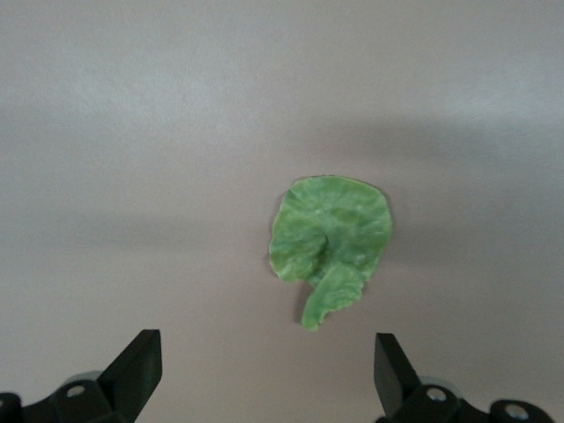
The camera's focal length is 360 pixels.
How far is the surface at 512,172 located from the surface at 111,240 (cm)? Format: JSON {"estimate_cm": 36.9}
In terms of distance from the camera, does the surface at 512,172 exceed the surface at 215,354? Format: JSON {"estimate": false}
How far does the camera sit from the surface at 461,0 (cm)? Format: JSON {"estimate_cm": 28.1}
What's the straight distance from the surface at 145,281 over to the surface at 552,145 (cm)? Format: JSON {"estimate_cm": 38.9}
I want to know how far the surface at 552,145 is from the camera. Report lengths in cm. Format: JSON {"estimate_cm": 30.3}
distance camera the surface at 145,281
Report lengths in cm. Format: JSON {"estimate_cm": 35.6}
